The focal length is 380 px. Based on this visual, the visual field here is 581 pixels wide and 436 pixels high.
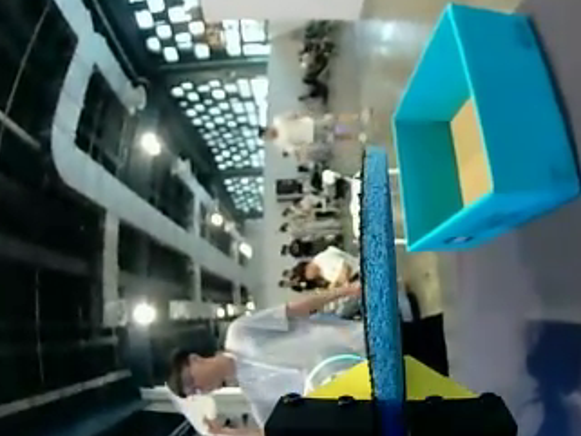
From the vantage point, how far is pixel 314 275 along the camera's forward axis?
477.4 centimetres

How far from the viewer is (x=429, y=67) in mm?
600

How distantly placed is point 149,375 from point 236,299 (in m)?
2.893

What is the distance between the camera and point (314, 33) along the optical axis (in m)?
6.982

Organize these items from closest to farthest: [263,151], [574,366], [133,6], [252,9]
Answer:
[574,366] → [252,9] → [133,6] → [263,151]

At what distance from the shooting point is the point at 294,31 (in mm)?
7060

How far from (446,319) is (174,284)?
7.900 m

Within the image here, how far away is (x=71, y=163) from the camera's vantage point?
544.4 centimetres

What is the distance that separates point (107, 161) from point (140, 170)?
0.948 meters

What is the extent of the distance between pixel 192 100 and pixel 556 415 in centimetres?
864.5

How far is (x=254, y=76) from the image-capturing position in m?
7.742

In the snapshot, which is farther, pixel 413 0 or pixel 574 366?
pixel 413 0

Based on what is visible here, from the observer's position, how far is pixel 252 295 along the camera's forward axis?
8706 mm

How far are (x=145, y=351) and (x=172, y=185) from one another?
3.589 meters

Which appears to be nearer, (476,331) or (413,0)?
(476,331)

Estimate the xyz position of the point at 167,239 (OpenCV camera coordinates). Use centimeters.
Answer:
(-268.7, 45.2, 795.0)

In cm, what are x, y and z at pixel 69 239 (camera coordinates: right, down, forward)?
(-359.2, 32.6, 536.7)

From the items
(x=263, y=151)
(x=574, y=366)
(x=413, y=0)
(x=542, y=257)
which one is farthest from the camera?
(x=263, y=151)

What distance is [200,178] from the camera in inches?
353.10

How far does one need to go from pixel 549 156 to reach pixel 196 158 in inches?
352.36

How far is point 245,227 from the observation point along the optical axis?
880.1 cm

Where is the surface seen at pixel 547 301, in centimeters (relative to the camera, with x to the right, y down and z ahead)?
(36.7, 12.6, 45.4)
